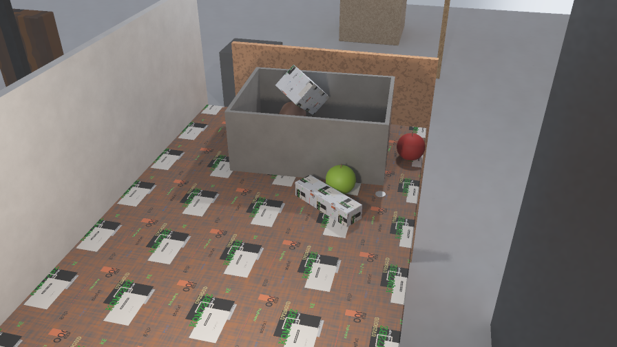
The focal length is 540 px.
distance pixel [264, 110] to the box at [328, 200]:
0.51 meters.
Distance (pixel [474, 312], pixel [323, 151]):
1.08 meters.
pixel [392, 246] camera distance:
1.16 meters.
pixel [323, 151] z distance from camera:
1.33 meters.
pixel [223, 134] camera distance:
1.58 meters.
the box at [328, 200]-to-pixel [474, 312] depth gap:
0.80 meters.
